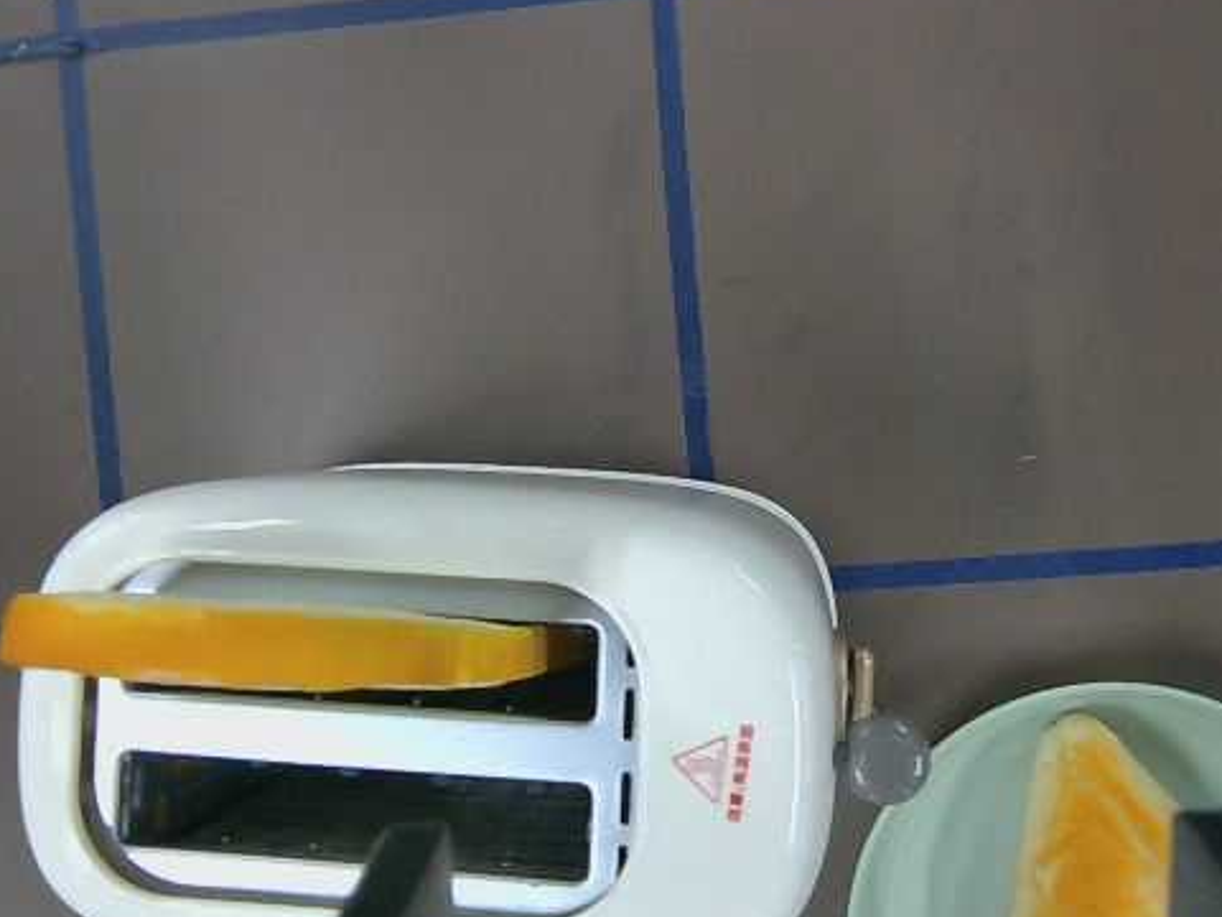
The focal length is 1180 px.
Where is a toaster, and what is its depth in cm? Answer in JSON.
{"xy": [635, 798], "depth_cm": 31.0}
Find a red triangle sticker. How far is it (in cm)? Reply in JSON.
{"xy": [701, 760], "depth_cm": 30.5}
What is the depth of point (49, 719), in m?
0.324
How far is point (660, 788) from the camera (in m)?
0.307
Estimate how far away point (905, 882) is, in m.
0.463
